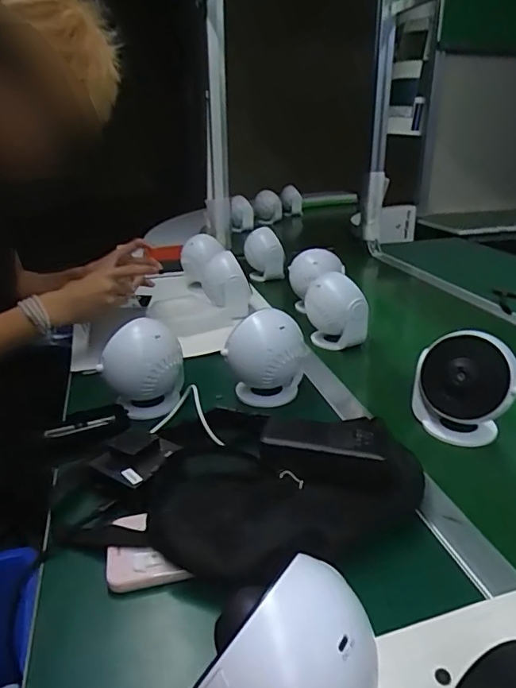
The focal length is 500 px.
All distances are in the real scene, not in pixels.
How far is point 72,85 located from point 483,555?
2.789ft

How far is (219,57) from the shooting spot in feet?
4.308

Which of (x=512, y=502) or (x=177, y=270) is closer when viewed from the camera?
(x=512, y=502)

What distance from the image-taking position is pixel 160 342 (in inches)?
24.64

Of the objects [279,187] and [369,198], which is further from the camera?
[279,187]

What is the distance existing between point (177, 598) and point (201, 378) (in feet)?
1.463

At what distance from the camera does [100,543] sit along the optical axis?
0.445m

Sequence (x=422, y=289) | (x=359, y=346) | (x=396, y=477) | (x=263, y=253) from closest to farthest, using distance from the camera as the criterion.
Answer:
(x=396, y=477) < (x=359, y=346) < (x=263, y=253) < (x=422, y=289)

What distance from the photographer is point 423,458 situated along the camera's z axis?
60.8cm

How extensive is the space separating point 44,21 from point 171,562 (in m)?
0.683

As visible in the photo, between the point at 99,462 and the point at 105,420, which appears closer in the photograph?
the point at 99,462

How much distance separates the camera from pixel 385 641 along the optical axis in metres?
0.365

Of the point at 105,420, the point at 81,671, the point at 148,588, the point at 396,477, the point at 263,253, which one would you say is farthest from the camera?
the point at 263,253

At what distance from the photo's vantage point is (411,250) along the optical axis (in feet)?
5.216

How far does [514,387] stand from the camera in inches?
21.64

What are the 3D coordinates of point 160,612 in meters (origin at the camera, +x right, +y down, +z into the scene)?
(-0.077, 0.213, 0.398)

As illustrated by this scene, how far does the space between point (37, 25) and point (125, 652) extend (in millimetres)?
755

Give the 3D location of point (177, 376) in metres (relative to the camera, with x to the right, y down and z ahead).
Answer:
(-0.104, 0.043, 0.649)

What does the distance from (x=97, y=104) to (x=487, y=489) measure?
32.21 inches

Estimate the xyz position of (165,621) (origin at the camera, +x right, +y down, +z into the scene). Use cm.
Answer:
(-7.2, 21.7, 39.3)

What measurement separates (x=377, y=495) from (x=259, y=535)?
0.389 ft

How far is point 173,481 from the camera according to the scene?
496 mm

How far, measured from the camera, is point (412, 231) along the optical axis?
1912 mm
